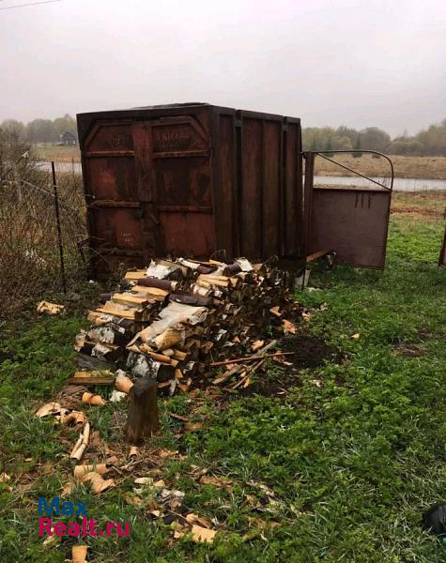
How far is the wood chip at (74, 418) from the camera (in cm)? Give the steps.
Endpoints: (60, 417), (86, 417)
Physical size: about 22.3 cm
Apparent size = 86 - 60 = 26 px
Focal length: about 470 px
Distance from the camera = focal length * physical size / apparent size = 470 * 22.3 / 26 = 403.1 cm
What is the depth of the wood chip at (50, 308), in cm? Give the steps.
Endpoints: (37, 304), (63, 311)
Physical size: about 38.2 cm
Apparent size = sqrt((63 - 37)^2 + (311 - 304)^2) = 27 px
Distance from the camera = focal length * physical size / apparent size = 470 * 38.2 / 27 = 665.0 cm
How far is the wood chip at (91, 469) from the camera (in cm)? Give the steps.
Endpoints: (73, 472), (107, 468)
Physical size: about 24.3 cm
Apparent size = sqrt((107 - 73)^2 + (472 - 468)^2) = 34 px
Distance from the camera = focal length * physical size / apparent size = 470 * 24.3 / 34 = 335.9 cm
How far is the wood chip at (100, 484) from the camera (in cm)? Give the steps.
Endpoints: (83, 476), (112, 488)
Physical size: about 21.3 cm
Apparent size = sqrt((112 - 83)^2 + (488 - 476)^2) = 31 px
Distance from the camera = focal length * physical size / apparent size = 470 * 21.3 / 31 = 322.9 cm
